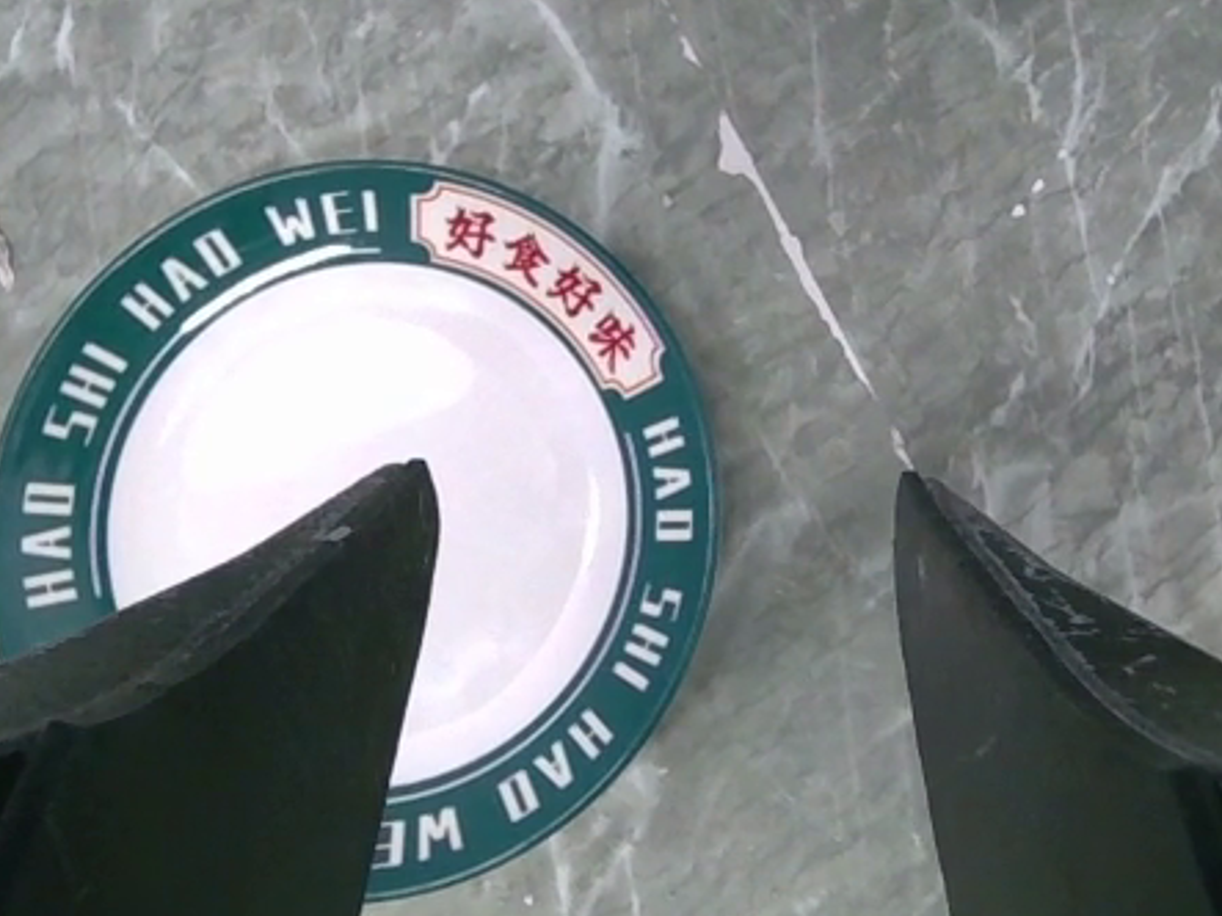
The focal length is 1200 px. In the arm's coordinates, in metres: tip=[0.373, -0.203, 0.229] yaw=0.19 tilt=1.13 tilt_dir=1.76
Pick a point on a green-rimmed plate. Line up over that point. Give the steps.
Green-rimmed plate: at (368, 315)
Where the gripper would land: (679, 581)
Offset right in the image ≈ -0.092 m
Offset up in the image ≈ 0.076 m
Image right, in the arm's axes = (cos(yaw), sin(yaw)) = (cos(0.19), sin(0.19)) = (0.982, 0.189)
Image up, in the arm's axes = (-sin(yaw), cos(yaw)) = (-0.189, 0.982)
Move = offset right * image right + offset up * image up = -0.092 * (0.982, 0.189) + 0.076 * (-0.189, 0.982) = (-0.105, 0.057) m
New position = tip + move = (0.373, -0.203) + (-0.105, 0.057) = (0.268, -0.146) m
Length of the move = sqrt((-0.105)^2 + 0.057^2) = 0.119 m
Lined up already (within 0.02 m)? 0.119 >= 0.02, so no
